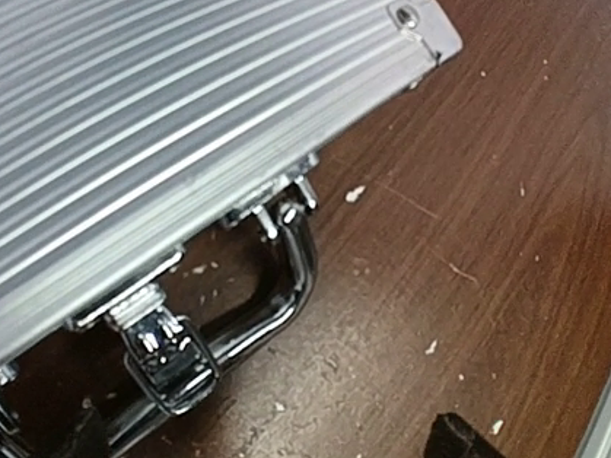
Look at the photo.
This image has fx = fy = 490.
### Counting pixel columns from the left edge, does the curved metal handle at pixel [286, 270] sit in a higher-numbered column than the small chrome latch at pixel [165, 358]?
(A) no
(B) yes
B

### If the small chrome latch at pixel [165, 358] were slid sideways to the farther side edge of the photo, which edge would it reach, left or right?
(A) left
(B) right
B

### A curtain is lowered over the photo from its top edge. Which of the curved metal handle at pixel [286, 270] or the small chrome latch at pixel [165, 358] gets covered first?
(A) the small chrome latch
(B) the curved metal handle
B

